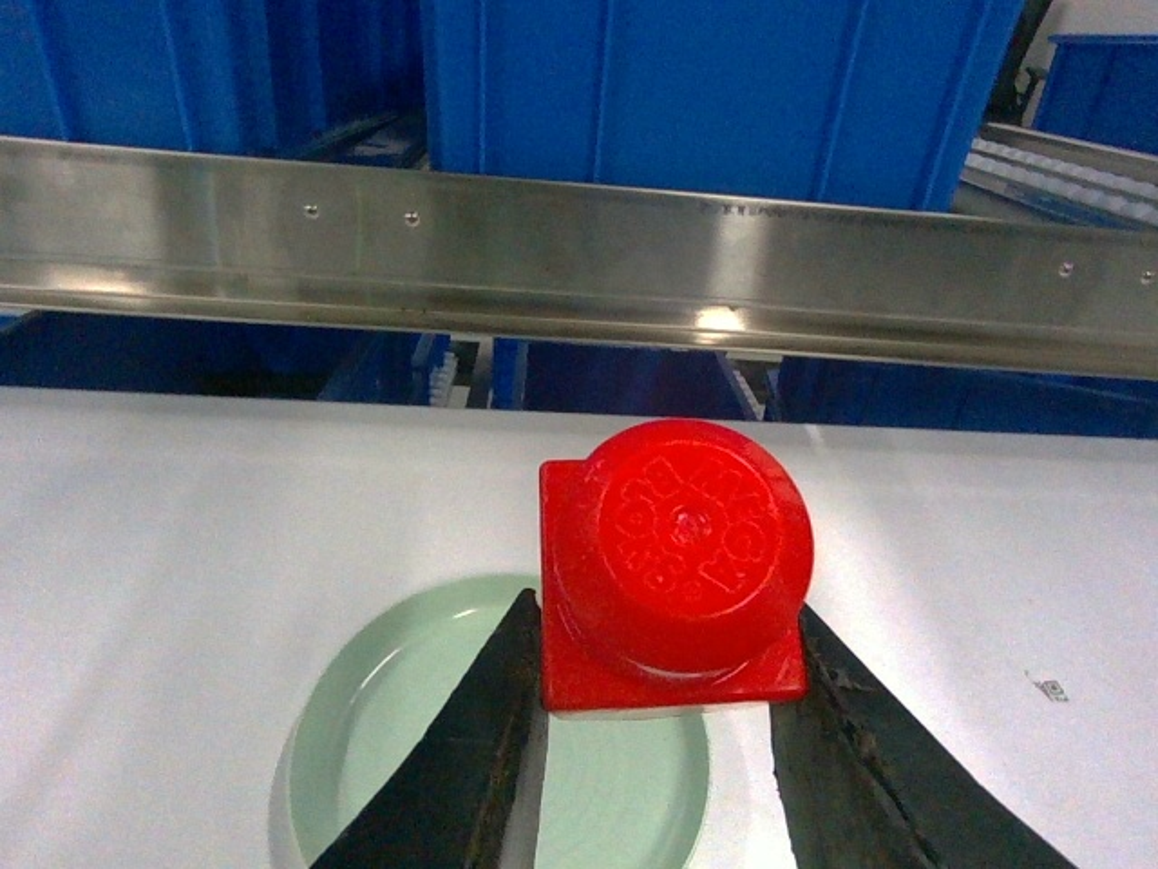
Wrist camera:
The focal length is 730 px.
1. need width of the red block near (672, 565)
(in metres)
About 0.031 m
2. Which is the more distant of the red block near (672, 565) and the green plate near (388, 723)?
The green plate
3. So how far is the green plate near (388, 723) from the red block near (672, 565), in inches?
About 11.7 in
